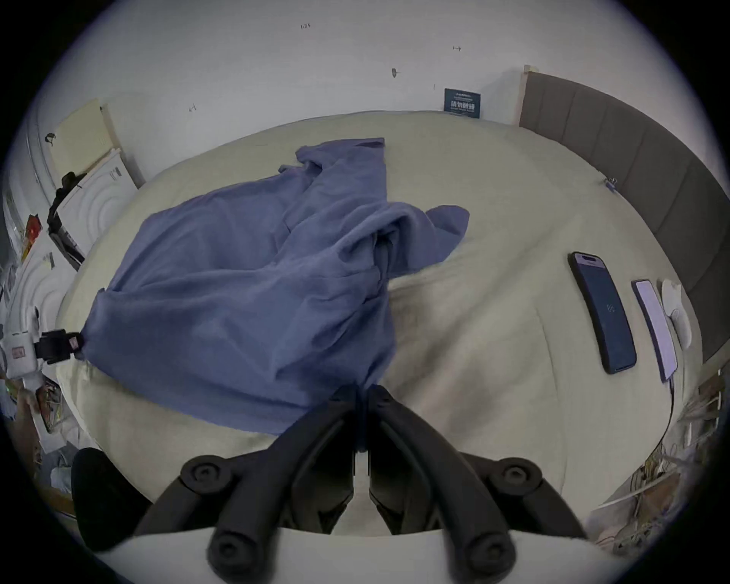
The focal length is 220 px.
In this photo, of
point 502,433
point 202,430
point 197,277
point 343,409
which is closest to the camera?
point 343,409

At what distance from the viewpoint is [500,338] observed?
0.143 metres

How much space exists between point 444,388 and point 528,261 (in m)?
0.157

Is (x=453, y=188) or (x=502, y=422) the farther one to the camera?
(x=453, y=188)

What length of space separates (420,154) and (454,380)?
35.9 cm

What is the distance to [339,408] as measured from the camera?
0.267 feet

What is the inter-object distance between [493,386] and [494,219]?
185 mm

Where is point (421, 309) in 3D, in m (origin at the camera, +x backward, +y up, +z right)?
(-0.162, -0.013, 0.044)

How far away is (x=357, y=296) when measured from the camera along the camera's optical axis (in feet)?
0.501

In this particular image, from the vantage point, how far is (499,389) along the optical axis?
0.401ft

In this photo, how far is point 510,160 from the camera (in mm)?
314

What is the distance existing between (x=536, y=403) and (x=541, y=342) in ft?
0.166

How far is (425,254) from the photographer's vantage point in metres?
0.179

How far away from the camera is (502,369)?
130 millimetres

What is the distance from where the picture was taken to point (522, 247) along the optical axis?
0.623 feet

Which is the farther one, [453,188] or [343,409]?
[453,188]

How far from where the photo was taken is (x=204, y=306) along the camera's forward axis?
0.167 meters

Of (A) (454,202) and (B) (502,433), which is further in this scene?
(A) (454,202)

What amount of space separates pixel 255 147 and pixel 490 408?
761 mm

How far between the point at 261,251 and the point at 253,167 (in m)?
0.297

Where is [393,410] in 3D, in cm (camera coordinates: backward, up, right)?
(-8.0, -4.8, 1.1)

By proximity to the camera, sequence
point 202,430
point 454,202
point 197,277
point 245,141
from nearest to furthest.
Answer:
1. point 202,430
2. point 197,277
3. point 454,202
4. point 245,141

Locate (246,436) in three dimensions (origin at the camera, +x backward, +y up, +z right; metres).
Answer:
(-0.124, -0.109, -0.090)
